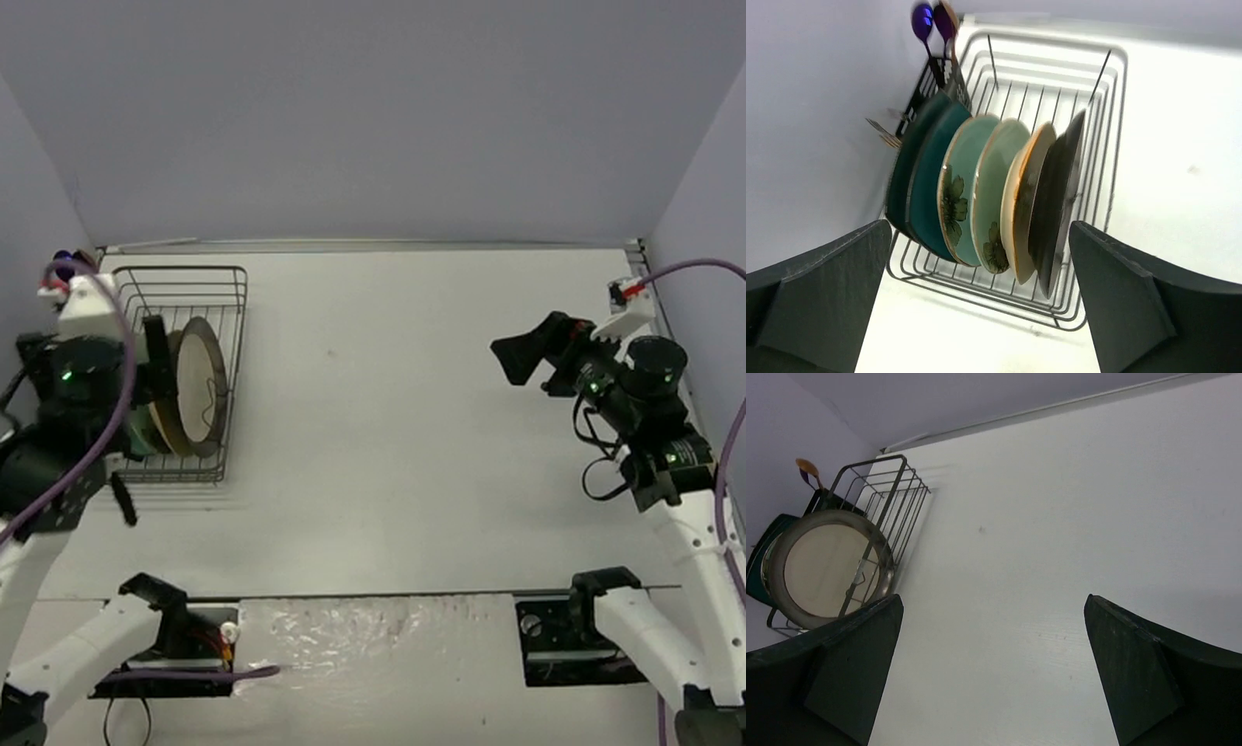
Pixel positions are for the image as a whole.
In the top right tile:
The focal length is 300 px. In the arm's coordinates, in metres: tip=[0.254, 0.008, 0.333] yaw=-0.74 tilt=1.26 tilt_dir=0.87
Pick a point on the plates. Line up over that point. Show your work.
Plates: pixel (978, 194)
Where the gripper would land: (1015, 281)
Error right in the picture ≈ -0.025 m
Error up in the picture ≈ 0.071 m
Picture right, in the arm's axes = (cos(yaw), sin(yaw)) = (cos(-0.74), sin(-0.74)) = (0.738, -0.674)
Picture up, in the arm's axes = (-sin(yaw), cos(yaw)) = (0.674, 0.738)
Move = error right · picture right + error up · picture up = -0.025 · (0.738, -0.674) + 0.071 · (0.674, 0.738) = (0.029, 0.069) m
New position = tip + move = (0.254, 0.008) + (0.029, 0.069) = (0.283, 0.077) m
Distance to move = √(0.029² + 0.069²) = 0.075 m
Already lined up (within 0.02 m)? 0.075 ≥ 0.02, so no
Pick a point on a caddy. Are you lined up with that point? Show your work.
Caddy: pixel (932, 82)
Where the gripper would land: (1015, 281)
Error right in the picture ≈ -0.121 m
Error up in the picture ≈ 0.306 m
Picture right, in the arm's axes = (cos(yaw), sin(yaw)) = (cos(-0.74), sin(-0.74)) = (0.738, -0.674)
Picture up, in the arm's axes = (-sin(yaw), cos(yaw)) = (0.674, 0.738)
Move = error right · picture right + error up · picture up = -0.121 · (0.738, -0.674) + 0.306 · (0.674, 0.738) = (0.117, 0.307) m
New position = tip + move = (0.254, 0.008) + (0.117, 0.307) = (0.371, 0.315) m
Distance to move = √(0.117² + 0.307²) = 0.329 m
Lined up (within 0.02 m)? 0.329 ≥ 0.02, so no
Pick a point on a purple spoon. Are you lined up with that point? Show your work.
Purple spoon: pixel (923, 19)
Where the gripper would land: (1015, 281)
Error right in the picture ≈ -0.116 m
Error up in the picture ≈ 0.356 m
Picture right, in the arm's axes = (cos(yaw), sin(yaw)) = (cos(-0.74), sin(-0.74)) = (0.738, -0.674)
Picture up, in the arm's axes = (-sin(yaw), cos(yaw)) = (0.674, 0.738)
Move = error right · picture right + error up · picture up = -0.116 · (0.738, -0.674) + 0.356 · (0.674, 0.738) = (0.154, 0.341) m
New position = tip + move = (0.254, 0.008) + (0.154, 0.341) = (0.408, 0.349) m
Distance to move = √(0.154² + 0.341²) = 0.374 m
Lined up (within 0.02 m)? 0.374 ≥ 0.02, so no
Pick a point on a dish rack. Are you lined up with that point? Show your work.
Dish rack: pixel (1099, 155)
Where the gripper would land: (1015, 281)
Error right in the picture ≈ 0.147 m
Error up in the picture ≈ 0.204 m
Picture right, in the arm's axes = (cos(yaw), sin(yaw)) = (cos(-0.74), sin(-0.74)) = (0.738, -0.674)
Picture up, in the arm's axes = (-sin(yaw), cos(yaw)) = (0.674, 0.738)
Move = error right · picture right + error up · picture up = 0.147 · (0.738, -0.674) + 0.204 · (0.674, 0.738) = (0.246, 0.051) m
New position = tip + move = (0.254, 0.008) + (0.246, 0.051) = (0.500, 0.059) m
Distance to move = √(0.246² + 0.051²) = 0.251 m
Lined up (within 0.02 m)? 0.251 ≥ 0.02, so no
